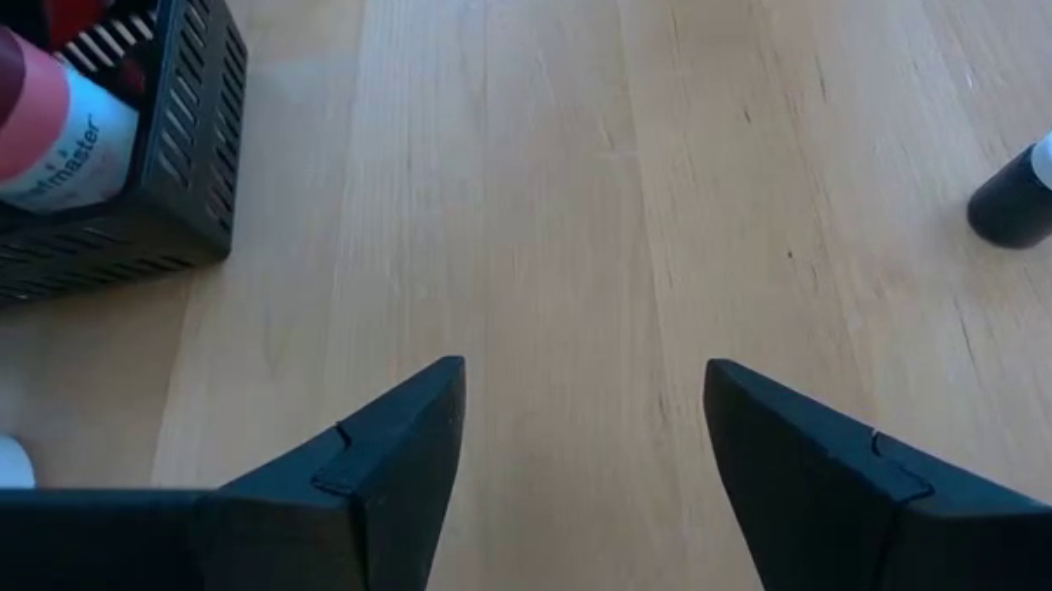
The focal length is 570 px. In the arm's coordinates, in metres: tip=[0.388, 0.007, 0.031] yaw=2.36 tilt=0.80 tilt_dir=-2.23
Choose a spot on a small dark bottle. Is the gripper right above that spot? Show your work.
Small dark bottle: pixel (1028, 200)
Spot straight below the gripper: (591, 422)
Gap right in the picture ≈ 0.107 m
Gap up in the picture ≈ 0.044 m
Picture right, in the arm's axes = (cos(yaw), sin(yaw)) = (cos(2.36), sin(2.36)) = (-0.710, 0.704)
Picture up, in the arm's axes = (-sin(yaw), cos(yaw)) = (-0.704, -0.710)
Move = gap right × picture right + gap up × picture up = 0.107 × (-0.710, 0.704) + 0.044 × (-0.704, -0.710) = (-0.107, 0.044) m
New position = tip + move = (0.388, 0.007) + (-0.107, 0.044) = (0.281, 0.051) m
Length of the move = √((-0.107)² + 0.044²) = 0.116 m
Lined up (within 0.02 m)? 0.116 ≥ 0.02, so no
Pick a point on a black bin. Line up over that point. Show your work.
Black bin: pixel (84, 249)
Spot straight below the gripper: (591, 422)
Gap right in the picture ≈ -0.134 m
Gap up in the picture ≈ 0.046 m
Picture right, in the arm's axes = (cos(yaw), sin(yaw)) = (cos(2.36), sin(2.36)) = (-0.710, 0.704)
Picture up, in the arm's axes = (-sin(yaw), cos(yaw)) = (-0.704, -0.710)
Move = gap right × picture right + gap up × picture up = -0.134 × (-0.710, 0.704) + 0.046 × (-0.704, -0.710) = (0.063, -0.127) m
New position = tip + move = (0.388, 0.007) + (0.063, -0.127) = (0.451, -0.120) m
Length of the move = √(0.063² + (-0.127)²) = 0.142 m
Lined up to begin with (within 0.02 m)? 0.142 ≥ 0.02, so no
